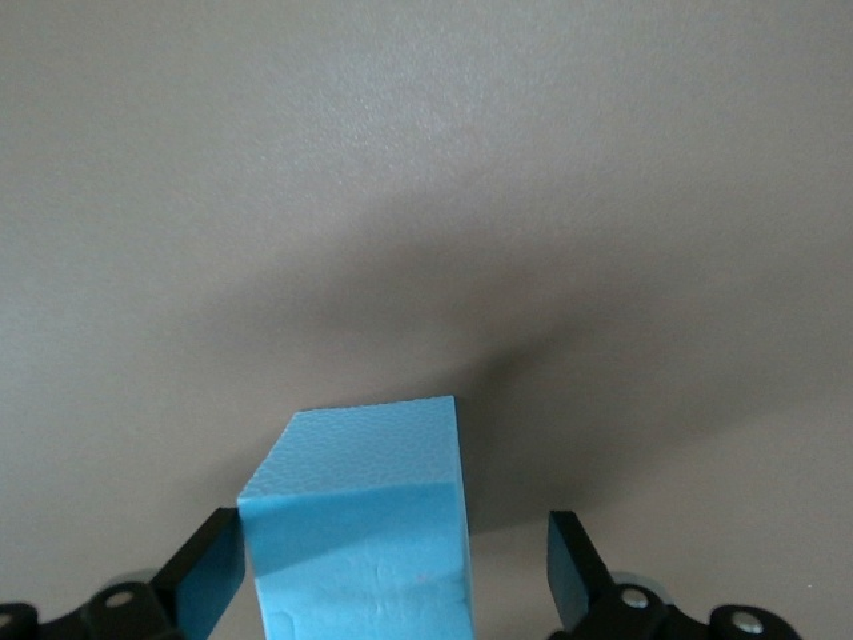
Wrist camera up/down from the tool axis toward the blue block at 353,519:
up
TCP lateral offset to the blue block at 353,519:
0.009 m to the left
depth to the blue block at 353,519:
0.127 m
